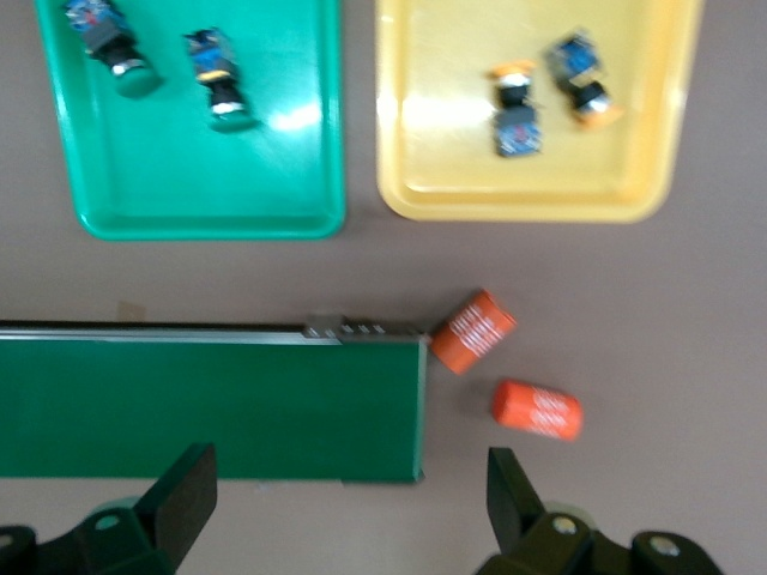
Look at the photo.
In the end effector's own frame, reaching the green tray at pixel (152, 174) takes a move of 21.2 cm left, 13.7 cm up and 30.1 cm forward.
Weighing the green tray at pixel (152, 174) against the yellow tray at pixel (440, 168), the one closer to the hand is the yellow tray.
